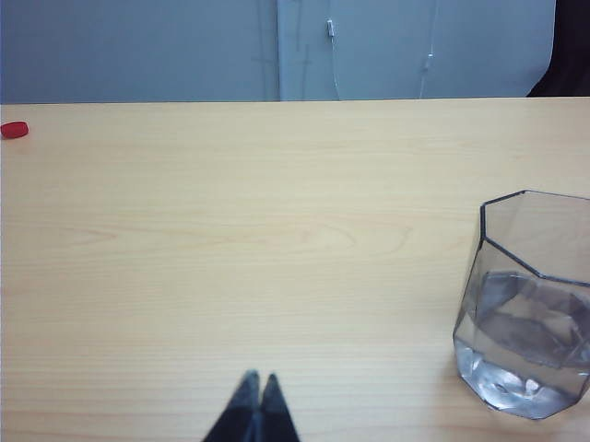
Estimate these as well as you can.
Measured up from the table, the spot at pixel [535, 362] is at 47 mm.
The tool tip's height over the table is 130 mm.
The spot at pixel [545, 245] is 75 mm above the table.
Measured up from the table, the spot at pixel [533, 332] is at 65 mm.
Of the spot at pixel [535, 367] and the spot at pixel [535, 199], the spot at pixel [535, 199] is higher.
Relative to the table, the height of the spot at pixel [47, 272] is 0 mm.
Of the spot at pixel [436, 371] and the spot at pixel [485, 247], the spot at pixel [485, 247] is higher.
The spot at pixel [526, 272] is 99 mm above the table.
